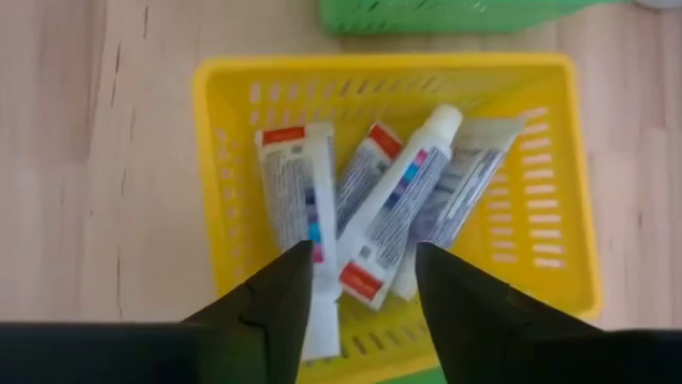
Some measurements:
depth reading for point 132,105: 6.0 in.
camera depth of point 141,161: 6.0 in.
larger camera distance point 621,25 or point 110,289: Point 621,25.
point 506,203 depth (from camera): 7.0 in.
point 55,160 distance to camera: 5.7 in.
